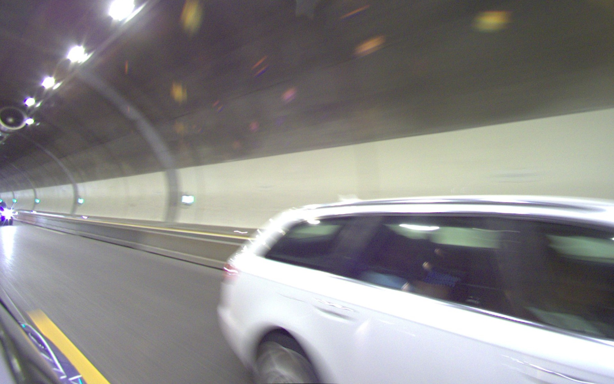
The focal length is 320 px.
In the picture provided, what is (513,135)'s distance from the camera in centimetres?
762

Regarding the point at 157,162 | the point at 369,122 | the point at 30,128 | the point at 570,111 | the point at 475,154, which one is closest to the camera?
the point at 570,111

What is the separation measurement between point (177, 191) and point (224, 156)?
534 cm

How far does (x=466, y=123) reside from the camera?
8175 millimetres

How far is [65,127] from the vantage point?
22928mm

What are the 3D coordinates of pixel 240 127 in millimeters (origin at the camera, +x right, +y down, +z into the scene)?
(-2555, -2551, 13285)

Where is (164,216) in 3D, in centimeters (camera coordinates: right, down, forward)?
(-826, 146, 1908)

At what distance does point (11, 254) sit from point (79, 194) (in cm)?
2668

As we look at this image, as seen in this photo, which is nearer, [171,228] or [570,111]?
[570,111]

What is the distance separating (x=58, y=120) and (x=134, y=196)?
7.23m

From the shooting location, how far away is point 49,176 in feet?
120

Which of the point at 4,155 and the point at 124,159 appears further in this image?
the point at 4,155

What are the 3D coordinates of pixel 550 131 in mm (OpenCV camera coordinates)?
(5557, -1289, 7145)

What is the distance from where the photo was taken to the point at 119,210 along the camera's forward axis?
2386 cm

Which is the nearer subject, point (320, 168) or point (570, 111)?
point (570, 111)

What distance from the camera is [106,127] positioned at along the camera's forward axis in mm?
19892

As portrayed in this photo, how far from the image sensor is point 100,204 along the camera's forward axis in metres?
26.8

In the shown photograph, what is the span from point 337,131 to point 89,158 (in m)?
23.6

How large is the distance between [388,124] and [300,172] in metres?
3.94

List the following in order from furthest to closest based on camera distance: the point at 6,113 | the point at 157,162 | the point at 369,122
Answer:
the point at 6,113, the point at 157,162, the point at 369,122

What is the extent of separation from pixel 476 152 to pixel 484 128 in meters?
0.61

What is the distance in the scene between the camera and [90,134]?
21884 mm

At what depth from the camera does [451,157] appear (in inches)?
337
